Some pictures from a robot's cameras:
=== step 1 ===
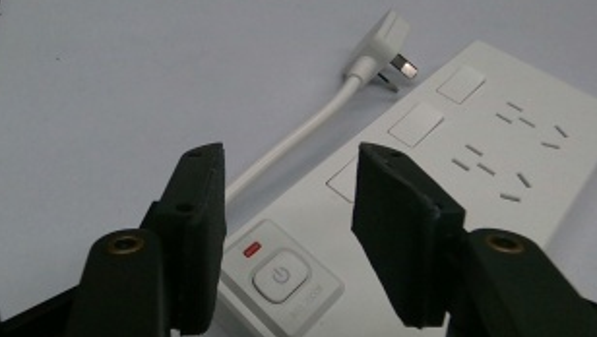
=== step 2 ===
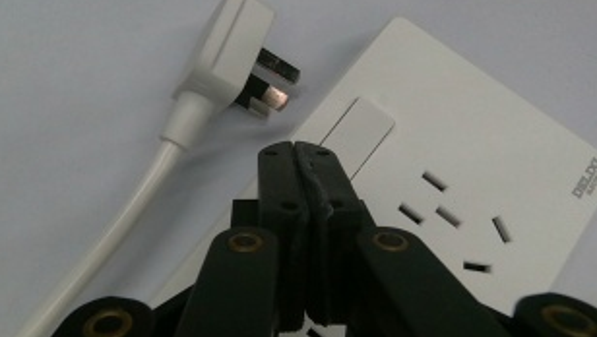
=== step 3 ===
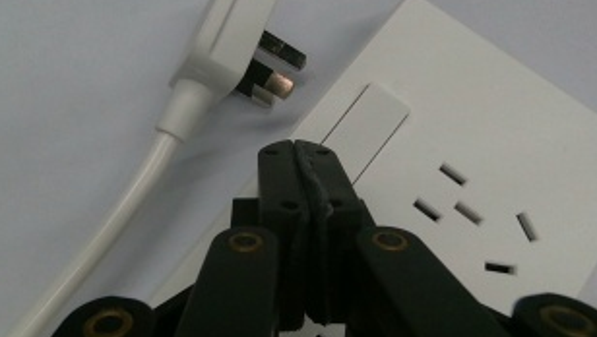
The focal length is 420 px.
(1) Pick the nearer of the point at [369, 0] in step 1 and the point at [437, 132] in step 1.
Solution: The point at [437, 132] in step 1
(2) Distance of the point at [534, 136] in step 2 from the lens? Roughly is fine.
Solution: 5 in
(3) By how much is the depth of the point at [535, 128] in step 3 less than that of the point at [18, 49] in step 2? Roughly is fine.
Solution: 1 in
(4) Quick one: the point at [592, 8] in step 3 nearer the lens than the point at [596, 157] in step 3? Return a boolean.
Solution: False
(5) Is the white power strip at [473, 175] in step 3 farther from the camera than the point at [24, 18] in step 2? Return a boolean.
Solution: False
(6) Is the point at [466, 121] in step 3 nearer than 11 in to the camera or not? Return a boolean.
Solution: True
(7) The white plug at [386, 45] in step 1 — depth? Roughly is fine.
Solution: 9 in
